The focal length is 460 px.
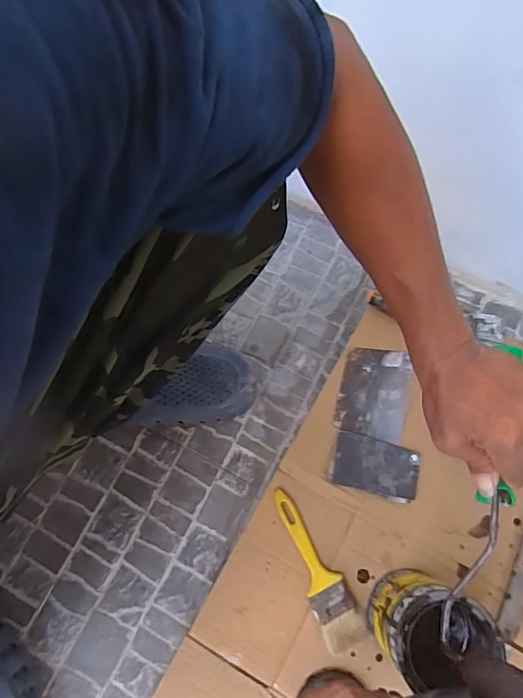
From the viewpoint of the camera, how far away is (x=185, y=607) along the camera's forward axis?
23.14 inches

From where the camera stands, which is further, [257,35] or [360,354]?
[360,354]

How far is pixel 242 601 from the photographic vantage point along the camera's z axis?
1.926 ft

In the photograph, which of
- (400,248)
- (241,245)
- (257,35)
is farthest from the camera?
(400,248)

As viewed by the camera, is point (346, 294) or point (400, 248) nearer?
point (400, 248)

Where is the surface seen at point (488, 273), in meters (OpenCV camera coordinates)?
(0.345, -0.114, 0.699)

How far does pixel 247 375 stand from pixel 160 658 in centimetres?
36.8

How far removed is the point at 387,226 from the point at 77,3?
0.24 meters

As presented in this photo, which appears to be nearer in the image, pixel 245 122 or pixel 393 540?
pixel 245 122

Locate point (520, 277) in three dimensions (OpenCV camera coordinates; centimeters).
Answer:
(37.6, -10.4, 66.7)

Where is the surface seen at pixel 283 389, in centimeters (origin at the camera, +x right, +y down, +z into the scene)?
(3.2, 6.0, 67.3)

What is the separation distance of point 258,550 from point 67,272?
1.624 feet

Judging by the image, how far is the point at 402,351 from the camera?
68.0cm

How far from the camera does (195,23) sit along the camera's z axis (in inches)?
7.46

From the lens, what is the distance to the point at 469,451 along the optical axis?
1.227ft

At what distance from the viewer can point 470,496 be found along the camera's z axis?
63.3 centimetres

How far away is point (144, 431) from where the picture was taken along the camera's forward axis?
649 mm

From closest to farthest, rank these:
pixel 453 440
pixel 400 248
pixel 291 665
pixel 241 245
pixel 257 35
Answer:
pixel 257 35 < pixel 241 245 < pixel 400 248 < pixel 453 440 < pixel 291 665

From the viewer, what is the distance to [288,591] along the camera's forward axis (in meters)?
0.58

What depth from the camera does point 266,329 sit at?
2.306 feet

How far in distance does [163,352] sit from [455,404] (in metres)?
0.23

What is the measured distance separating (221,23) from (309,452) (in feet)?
1.74

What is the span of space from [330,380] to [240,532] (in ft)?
0.80
